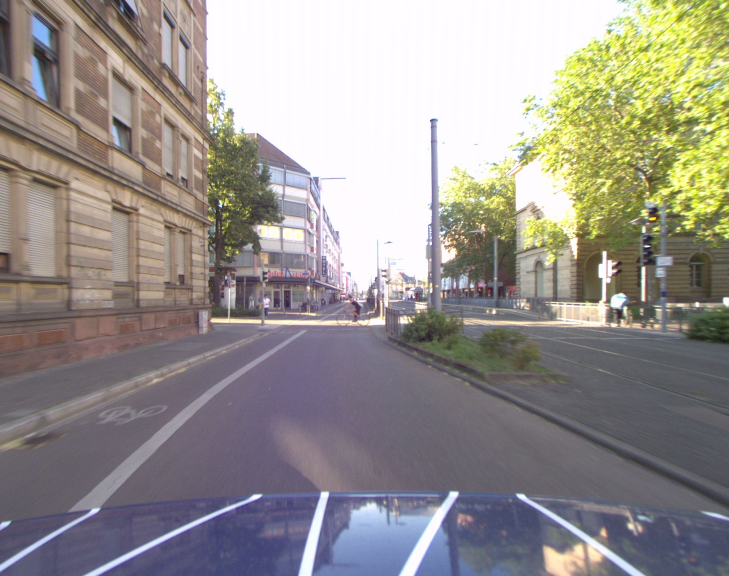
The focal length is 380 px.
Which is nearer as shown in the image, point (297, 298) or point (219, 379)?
point (219, 379)

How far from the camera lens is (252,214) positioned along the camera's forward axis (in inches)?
1209

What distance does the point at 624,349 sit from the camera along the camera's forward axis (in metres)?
12.2

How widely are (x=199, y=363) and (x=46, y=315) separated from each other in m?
3.45

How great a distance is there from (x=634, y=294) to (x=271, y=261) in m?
33.4

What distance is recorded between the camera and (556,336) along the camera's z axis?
1612cm

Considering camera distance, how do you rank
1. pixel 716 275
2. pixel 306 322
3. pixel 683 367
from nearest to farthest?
pixel 683 367 → pixel 306 322 → pixel 716 275

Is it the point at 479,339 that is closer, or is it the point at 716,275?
the point at 479,339

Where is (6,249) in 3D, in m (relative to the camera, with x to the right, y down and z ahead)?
(-7.05, -0.76, 6.82)

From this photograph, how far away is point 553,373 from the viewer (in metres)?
8.43

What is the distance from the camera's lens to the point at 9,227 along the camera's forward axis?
22.5 feet

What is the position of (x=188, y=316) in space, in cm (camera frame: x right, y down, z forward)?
(-684, 111, 1403)

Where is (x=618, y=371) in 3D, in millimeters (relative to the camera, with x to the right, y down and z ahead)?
(5447, 1839, 8894)

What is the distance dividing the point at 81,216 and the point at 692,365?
14903mm

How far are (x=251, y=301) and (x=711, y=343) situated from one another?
2775cm

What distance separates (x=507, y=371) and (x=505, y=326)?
48.1ft

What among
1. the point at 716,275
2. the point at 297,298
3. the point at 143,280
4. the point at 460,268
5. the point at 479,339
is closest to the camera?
the point at 143,280

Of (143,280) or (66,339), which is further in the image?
(143,280)

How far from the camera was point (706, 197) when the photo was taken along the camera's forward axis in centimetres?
1820

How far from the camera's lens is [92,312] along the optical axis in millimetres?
8809

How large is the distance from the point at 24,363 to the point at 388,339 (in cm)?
1124

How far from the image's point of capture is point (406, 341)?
430 inches

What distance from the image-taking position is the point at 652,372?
864 cm
